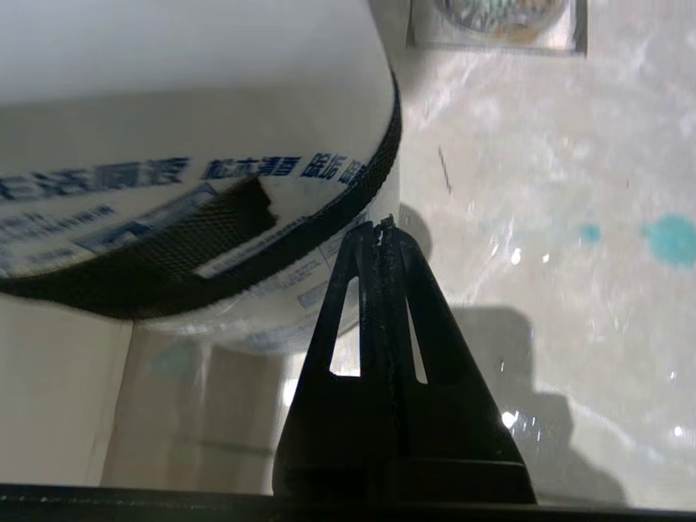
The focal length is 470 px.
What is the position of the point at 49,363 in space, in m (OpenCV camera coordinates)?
(-0.141, 0.048, 0.214)

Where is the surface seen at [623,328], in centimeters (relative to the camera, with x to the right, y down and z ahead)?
(14.2, 3.5, 24.5)

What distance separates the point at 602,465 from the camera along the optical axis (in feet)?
0.751

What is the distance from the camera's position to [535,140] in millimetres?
276

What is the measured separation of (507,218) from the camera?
264 mm

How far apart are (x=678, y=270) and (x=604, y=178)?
62 mm

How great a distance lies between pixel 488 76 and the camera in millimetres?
289

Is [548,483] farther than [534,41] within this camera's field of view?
No

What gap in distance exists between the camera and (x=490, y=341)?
0.248 m

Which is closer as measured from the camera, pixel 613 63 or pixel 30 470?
pixel 30 470

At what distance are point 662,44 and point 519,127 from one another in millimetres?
104

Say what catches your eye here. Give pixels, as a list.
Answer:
- cleaner bottle [141,196]

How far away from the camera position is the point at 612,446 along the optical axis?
23.1cm

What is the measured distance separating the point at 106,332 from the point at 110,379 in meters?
0.027

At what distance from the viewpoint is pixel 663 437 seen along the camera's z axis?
9.06 inches

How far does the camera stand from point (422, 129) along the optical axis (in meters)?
0.282

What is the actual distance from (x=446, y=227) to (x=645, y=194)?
0.362 feet

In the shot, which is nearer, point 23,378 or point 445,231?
point 23,378
